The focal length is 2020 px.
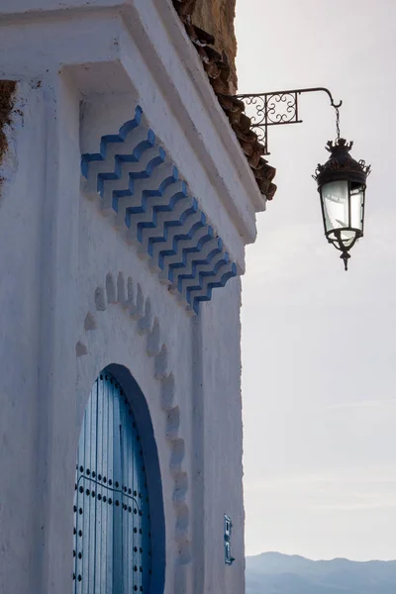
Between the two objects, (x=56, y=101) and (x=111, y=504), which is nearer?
(x=56, y=101)

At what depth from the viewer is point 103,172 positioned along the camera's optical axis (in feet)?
28.4

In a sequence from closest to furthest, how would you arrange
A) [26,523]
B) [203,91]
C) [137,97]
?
[26,523] → [137,97] → [203,91]

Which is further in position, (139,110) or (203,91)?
(203,91)

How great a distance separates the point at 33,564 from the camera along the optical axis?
6936 mm

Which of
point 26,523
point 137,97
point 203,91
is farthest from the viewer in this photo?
point 203,91

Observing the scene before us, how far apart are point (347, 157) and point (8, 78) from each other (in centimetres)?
429

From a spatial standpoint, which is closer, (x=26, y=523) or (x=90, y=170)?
(x=26, y=523)

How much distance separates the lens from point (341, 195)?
11675mm

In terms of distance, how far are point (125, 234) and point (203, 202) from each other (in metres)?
1.01

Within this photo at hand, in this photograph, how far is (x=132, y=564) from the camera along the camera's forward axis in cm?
976

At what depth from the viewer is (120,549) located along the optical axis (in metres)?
9.48

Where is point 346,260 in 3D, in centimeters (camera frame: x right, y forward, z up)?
(85, 1160, 21)

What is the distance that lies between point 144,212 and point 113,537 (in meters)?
1.54

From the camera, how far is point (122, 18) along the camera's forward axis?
314 inches

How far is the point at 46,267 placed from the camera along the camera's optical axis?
24.6 ft

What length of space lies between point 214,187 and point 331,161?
1124mm

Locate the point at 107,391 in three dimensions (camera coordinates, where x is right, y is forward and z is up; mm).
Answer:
(-428, 9544, -447)

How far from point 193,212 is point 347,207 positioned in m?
1.69

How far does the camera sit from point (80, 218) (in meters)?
8.57

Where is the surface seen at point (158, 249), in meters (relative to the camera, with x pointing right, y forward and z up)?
(-0.20, 10.35, 0.24)

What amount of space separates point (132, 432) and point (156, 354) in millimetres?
530

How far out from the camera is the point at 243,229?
12.2 m
